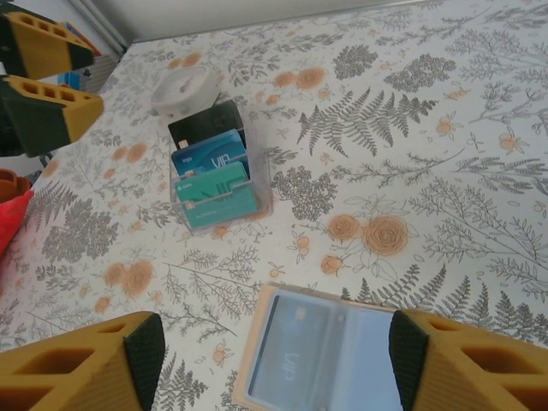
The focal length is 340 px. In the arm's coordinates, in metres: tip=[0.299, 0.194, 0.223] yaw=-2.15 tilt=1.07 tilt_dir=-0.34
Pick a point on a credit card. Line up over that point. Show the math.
Credit card: at (216, 151)
Going straight down, the gripper lands at: (385, 381)
Gap right in the image ≈ -0.139 m
Gap up in the image ≈ 0.232 m
Image right, in the arm's axes = (cos(yaw), sin(yaw)) = (cos(-2.15), sin(-2.15)) = (-0.547, -0.837)
Image up, in the arm's axes = (-sin(yaw), cos(yaw)) = (0.837, -0.547)
Move = gap right * image right + gap up * image up = -0.139 * (-0.547, -0.837) + 0.232 * (0.837, -0.547) = (0.270, -0.011) m
New position = tip + move = (0.299, 0.194) + (0.270, -0.011) = (0.569, 0.183) m
Length of the move = sqrt(0.270^2 + (-0.011)^2) = 0.270 m
Lined up before the move (within 0.02 m)? 0.270 >= 0.02, so no
